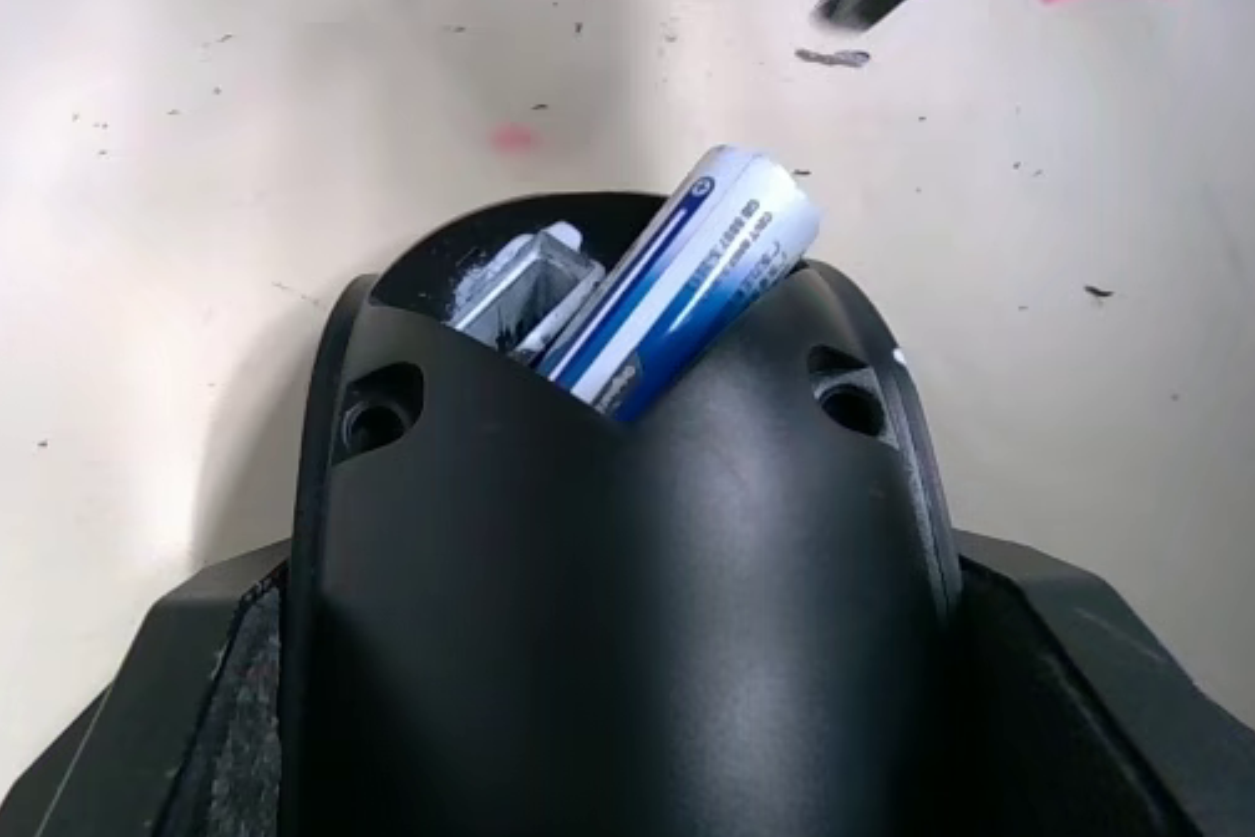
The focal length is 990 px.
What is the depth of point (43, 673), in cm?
10.0
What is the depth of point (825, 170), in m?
0.128
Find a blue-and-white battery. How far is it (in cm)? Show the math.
Position in the image: (740, 222)
Opposite edges: (633, 247), (726, 322)
Size in pixels = sqrt((726 - 633)^2 + (322 - 247)^2) = 119 px
Physical size ≈ 1.2 cm
Distance = focal length * physical size / size in pixels = 990 * 1.2 / 119 = 10.0 cm
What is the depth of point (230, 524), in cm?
10.7
